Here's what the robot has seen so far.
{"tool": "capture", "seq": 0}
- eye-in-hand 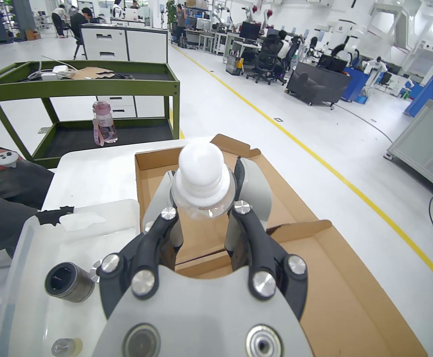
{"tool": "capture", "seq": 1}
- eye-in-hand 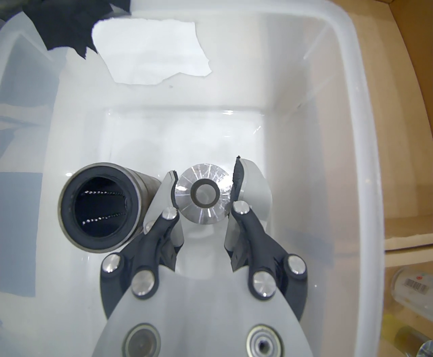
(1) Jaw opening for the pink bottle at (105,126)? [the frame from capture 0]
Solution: 99 millimeters
